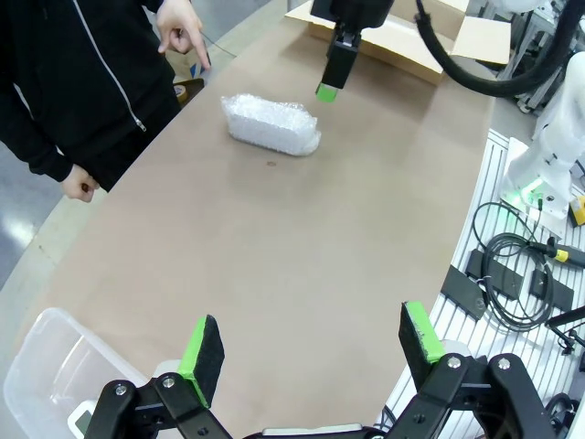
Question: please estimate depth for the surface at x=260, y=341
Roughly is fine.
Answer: Roughly 46 centimeters.

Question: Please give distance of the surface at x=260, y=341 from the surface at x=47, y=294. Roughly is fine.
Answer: approx 40 centimeters

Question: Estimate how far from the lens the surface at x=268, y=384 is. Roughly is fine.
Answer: The surface at x=268, y=384 sits about 44 centimeters away.

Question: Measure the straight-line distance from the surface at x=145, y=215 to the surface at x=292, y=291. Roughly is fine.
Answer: ~29 centimeters

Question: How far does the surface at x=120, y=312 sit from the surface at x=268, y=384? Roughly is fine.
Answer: It's about 26 centimeters.

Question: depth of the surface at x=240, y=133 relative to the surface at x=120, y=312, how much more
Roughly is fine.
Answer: Roughly 10 centimeters farther from the camera.

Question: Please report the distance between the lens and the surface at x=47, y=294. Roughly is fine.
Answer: That's 48 centimeters.

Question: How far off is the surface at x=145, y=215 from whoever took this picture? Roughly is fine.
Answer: The depth is 54 centimeters.

